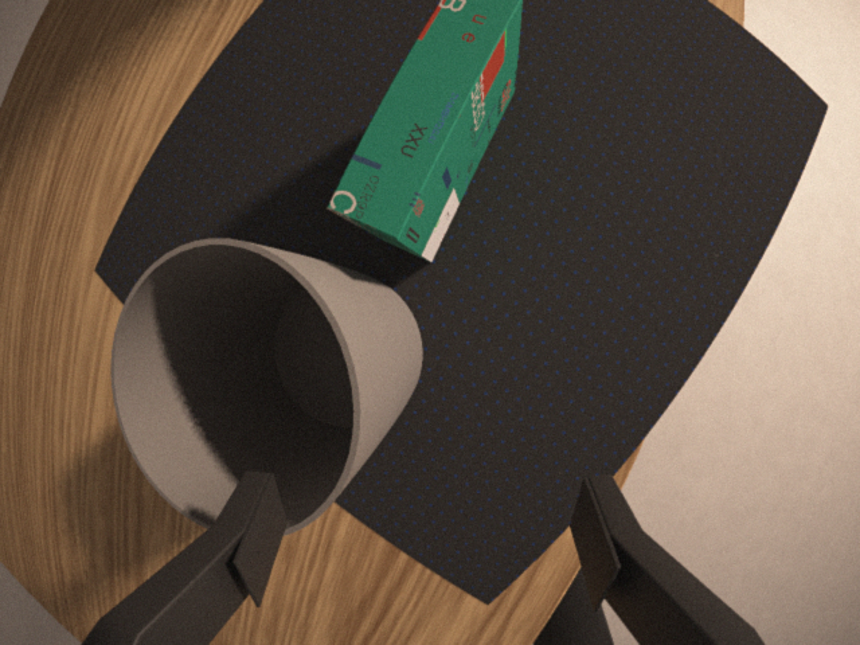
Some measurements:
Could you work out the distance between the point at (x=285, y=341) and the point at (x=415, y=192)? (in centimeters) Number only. 16.5
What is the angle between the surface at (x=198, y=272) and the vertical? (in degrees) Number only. 0
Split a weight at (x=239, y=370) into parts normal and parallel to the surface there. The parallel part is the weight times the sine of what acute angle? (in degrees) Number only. 88
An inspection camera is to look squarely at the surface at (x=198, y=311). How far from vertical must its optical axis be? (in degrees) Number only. 89
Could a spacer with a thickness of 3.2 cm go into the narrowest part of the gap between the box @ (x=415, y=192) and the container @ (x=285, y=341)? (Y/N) N.
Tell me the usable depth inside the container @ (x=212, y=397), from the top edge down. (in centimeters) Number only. 14.6
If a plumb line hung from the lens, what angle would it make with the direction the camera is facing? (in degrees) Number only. 8
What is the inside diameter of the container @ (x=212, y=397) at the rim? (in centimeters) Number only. 10.8
